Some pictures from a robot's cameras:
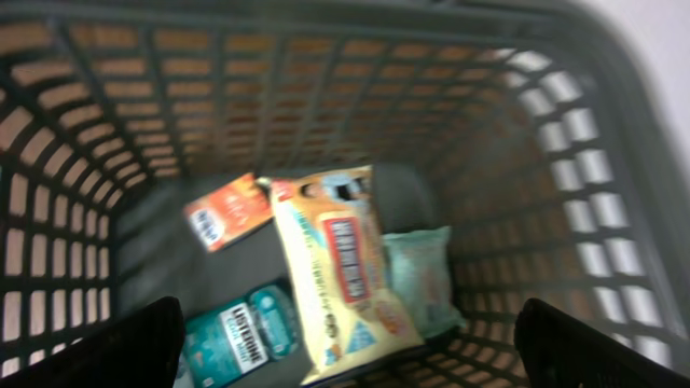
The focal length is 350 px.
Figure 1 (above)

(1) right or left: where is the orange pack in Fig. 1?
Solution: Left.
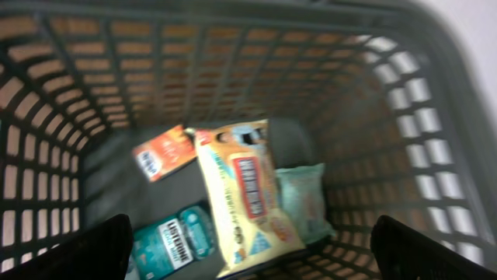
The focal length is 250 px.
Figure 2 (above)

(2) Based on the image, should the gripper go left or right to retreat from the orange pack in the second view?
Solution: Right.
